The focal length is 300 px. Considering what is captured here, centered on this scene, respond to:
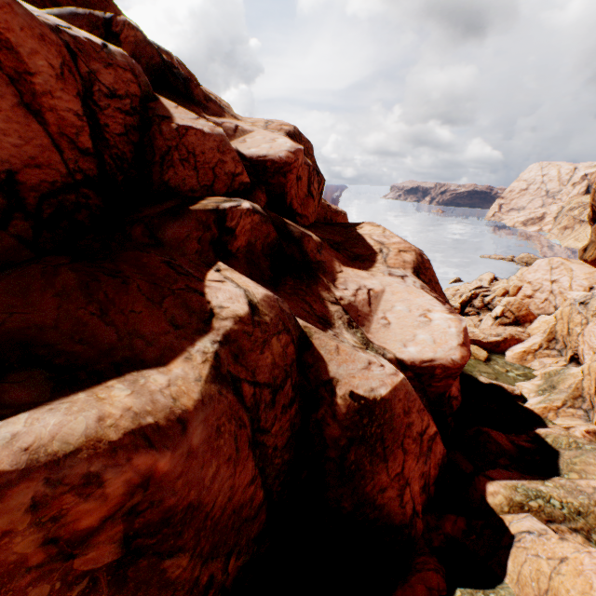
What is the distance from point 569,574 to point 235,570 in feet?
32.4

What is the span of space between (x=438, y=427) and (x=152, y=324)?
18.2 meters

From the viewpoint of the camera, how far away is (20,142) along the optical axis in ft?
36.4

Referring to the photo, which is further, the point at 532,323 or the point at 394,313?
the point at 532,323

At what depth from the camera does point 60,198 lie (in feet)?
41.8

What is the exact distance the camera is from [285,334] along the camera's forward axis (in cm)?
1053

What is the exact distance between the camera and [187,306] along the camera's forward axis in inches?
354

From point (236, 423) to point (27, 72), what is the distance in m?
14.6

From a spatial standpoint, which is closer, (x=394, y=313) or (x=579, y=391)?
(x=394, y=313)

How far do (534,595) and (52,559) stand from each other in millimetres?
13001

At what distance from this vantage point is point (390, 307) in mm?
16531

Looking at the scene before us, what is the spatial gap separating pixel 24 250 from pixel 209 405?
33.9 ft

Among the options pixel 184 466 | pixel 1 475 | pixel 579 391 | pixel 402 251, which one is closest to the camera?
pixel 1 475

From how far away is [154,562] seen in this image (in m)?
5.43

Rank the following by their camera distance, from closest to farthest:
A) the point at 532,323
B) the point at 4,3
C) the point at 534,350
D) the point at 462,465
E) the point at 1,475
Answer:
the point at 1,475 < the point at 4,3 < the point at 462,465 < the point at 534,350 < the point at 532,323

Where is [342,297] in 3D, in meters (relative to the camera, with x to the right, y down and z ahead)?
(2.34, -0.02, 15.78)

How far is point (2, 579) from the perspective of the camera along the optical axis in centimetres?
384

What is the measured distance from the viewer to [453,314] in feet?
52.8

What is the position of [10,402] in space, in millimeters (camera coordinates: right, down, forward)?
(-4432, 1616, 4598)

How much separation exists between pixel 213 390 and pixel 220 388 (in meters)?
0.26

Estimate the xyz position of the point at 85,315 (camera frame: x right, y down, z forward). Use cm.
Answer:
(-543, 44, 760)

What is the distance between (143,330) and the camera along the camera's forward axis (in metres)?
7.80
